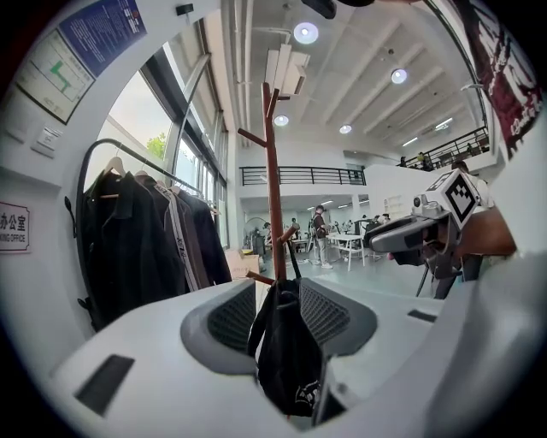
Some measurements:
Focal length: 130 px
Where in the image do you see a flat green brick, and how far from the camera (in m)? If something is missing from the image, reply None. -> None
What's the distance to the rack pole seen at column 274, row 180 from the camera position? If something is missing from the image, reply None. -> Approximately 0.34 m.
